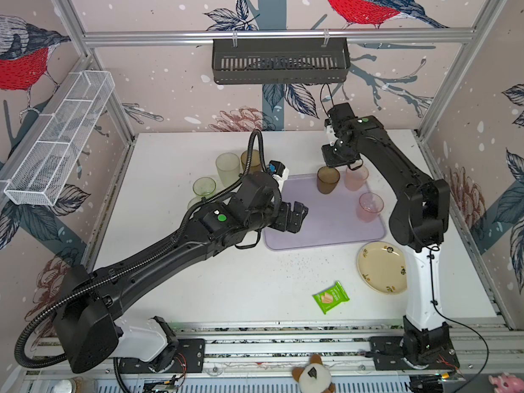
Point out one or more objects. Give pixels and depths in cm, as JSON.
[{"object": "pink smooth glass", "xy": [366, 211], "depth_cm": 92.2}, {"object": "cream patterned plate", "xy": [381, 266], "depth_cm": 87.3}, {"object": "pale green tall glass", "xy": [232, 169], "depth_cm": 98.0}, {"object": "lilac plastic tray", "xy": [334, 221], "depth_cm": 99.6}]
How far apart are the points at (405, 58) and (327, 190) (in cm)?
51.3
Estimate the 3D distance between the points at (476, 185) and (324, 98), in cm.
56.8
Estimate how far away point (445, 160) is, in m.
1.13
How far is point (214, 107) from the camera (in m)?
1.18
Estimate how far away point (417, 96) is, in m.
1.15
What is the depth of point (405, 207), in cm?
57.1
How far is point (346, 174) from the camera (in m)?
1.02
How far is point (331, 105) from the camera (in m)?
1.19
